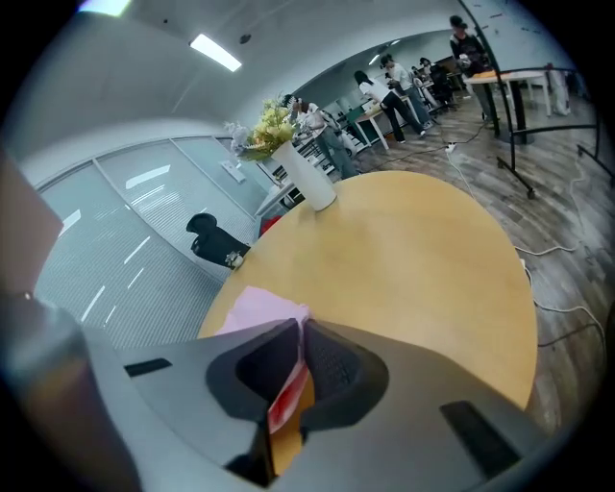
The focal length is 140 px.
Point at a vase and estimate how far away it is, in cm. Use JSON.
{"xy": [310, 182], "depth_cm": 42.2}
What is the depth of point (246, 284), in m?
0.510
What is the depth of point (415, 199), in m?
0.224
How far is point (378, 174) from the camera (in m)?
0.376
